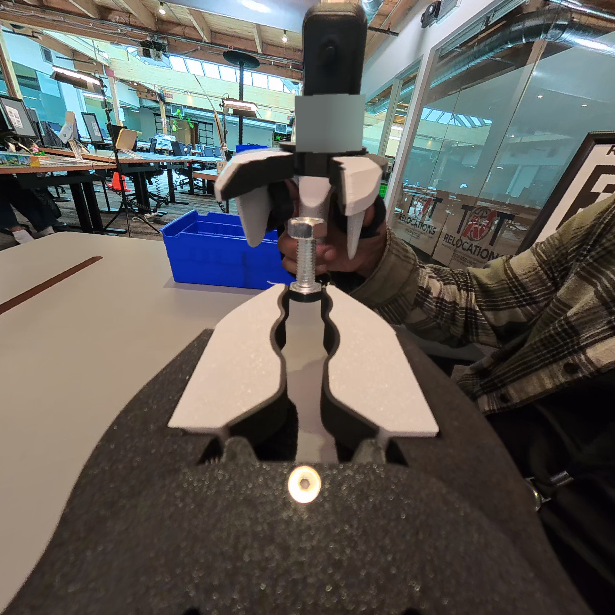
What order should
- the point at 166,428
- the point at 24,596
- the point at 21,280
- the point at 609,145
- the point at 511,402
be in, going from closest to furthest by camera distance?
the point at 24,596 → the point at 166,428 → the point at 511,402 → the point at 21,280 → the point at 609,145

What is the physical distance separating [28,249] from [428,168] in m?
4.179

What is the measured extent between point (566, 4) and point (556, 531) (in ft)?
13.818

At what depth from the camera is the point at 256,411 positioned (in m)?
0.067

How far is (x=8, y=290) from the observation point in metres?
0.402

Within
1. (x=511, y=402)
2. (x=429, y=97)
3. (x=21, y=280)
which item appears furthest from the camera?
(x=429, y=97)

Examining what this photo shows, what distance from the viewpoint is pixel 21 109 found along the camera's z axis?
2348mm

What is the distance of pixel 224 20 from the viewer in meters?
4.910

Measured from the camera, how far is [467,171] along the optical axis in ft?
9.640

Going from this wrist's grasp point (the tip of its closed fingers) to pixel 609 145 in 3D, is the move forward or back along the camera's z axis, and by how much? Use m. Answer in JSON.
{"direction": "forward", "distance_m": 0.423}

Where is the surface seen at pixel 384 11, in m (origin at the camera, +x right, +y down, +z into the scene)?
(1.226, -4.727, 4.123)

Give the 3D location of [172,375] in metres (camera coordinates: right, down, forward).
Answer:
(-0.040, 0.020, 0.075)

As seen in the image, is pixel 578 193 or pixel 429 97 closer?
pixel 578 193

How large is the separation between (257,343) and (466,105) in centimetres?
418.7

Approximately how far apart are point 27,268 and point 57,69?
279.3 cm

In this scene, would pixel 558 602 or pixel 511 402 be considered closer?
pixel 558 602

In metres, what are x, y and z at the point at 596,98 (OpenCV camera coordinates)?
(2.075, -1.500, 1.852)

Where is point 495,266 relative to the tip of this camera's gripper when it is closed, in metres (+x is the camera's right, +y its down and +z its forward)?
(0.282, -0.051, 0.241)

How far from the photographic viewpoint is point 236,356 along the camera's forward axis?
82 mm

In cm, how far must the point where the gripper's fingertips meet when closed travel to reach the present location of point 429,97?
479.0

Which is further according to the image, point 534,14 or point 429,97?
point 429,97

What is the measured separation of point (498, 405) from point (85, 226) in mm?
3640

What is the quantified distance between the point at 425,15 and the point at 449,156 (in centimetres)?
167.2

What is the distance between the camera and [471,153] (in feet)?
9.500

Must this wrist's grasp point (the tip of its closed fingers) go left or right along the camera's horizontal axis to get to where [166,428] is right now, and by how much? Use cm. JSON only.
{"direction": "left", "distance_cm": 3.3}

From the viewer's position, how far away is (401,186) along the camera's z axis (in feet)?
13.182

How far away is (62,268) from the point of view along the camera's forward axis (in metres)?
0.489
